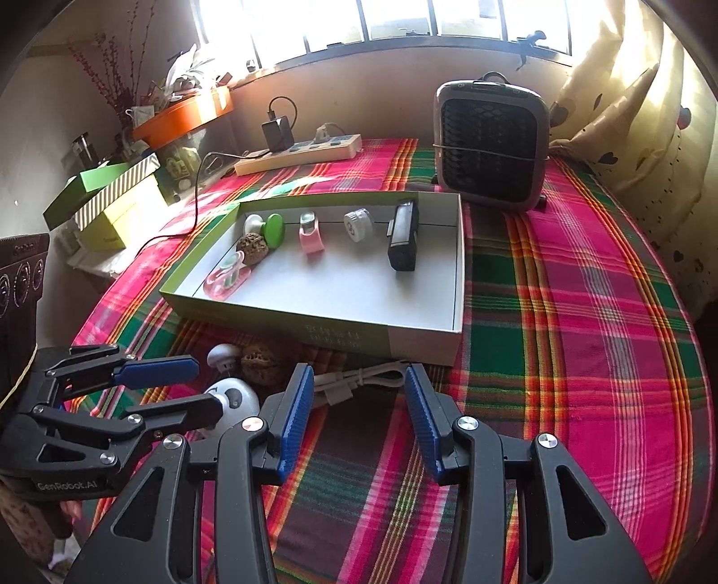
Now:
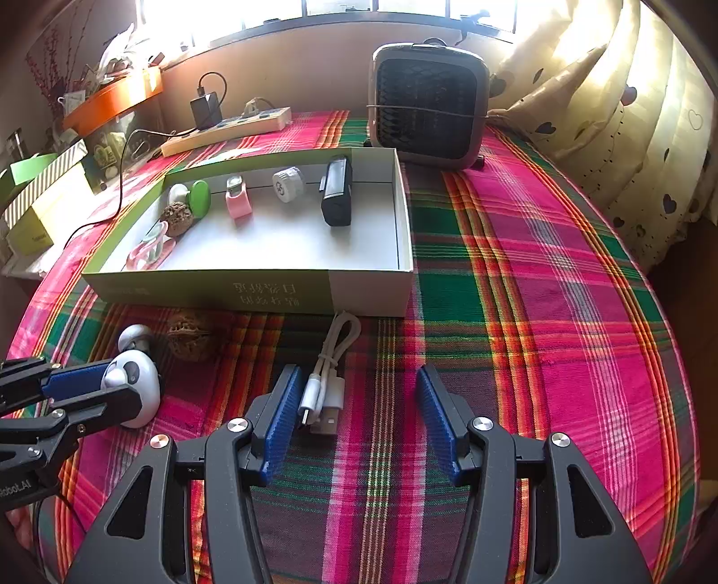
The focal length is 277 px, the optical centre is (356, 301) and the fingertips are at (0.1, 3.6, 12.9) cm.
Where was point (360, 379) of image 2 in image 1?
[405, 419]
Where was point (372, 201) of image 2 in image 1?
[436, 246]
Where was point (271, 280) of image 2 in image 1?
[338, 327]
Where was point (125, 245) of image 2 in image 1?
[202, 267]
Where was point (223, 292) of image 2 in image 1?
[294, 328]
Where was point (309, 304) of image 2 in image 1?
[369, 349]
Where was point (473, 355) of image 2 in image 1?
[508, 407]
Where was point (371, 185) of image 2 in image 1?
[436, 228]
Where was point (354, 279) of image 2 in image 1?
[410, 334]
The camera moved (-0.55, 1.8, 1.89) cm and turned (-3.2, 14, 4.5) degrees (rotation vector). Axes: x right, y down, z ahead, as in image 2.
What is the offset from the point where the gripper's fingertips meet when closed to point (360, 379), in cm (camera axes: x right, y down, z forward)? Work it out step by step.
Match in image 1: (405, 419)
Lens distortion: too large to triangulate
Depth by eye ~ 12.7 cm
Right of the camera = (x - centre x) * depth / focal length = (360 - 356) * 12.7 / 277 = 0.2 cm
Down from the camera = (y - centre y) * depth / focal length = (379 - 301) * 12.7 / 277 = 3.6 cm
Offset = (right, down, depth) - fingertips = (0.2, 3.6, 12.7) - (0.1, 3.6, 12.9) = (0.1, 0.0, -0.2) cm
If I closed now, would that point be between the fingertips? yes
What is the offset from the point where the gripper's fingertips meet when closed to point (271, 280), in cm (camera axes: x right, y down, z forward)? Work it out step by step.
Match in image 1: (338, 327)
Lens distortion: small
With the camera's turn undone = (338, 327) rotated by (3.2, -14, -4.5) degrees = (269, 316)
Parallax in y = 316 - 280 = 36 px
Pixels from centre = 316 - 301 = 15 px
Depth = (focal length * move down - pixels from centre * move ahead) / parallax = (277 * 1.8 - 15 * 1.89) / 36 = (498.6 - 28.35) / 36 = 470.25 / 36 = 13.1 cm
Right of the camera ~ -4.2 cm
Down from the camera ~ -1.1 cm
Offset = (right, down, depth) - fingertips = (-4.2, -1.1, 13.1) - (0.1, 3.6, 12.9) = (-4.3, -4.7, 0.2) cm
If I closed now, would that point be between the fingertips? no
